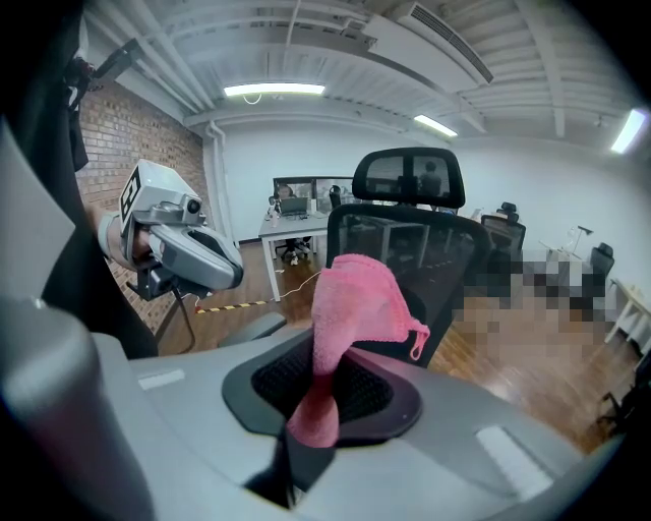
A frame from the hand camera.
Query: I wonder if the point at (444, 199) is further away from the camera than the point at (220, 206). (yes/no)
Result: No.
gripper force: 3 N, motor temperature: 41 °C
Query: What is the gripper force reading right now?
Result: 3 N
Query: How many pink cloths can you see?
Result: Just one.
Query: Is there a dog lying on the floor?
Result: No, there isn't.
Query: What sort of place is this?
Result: It's an office-like room with a wooden floor, white walls and a brick wall.
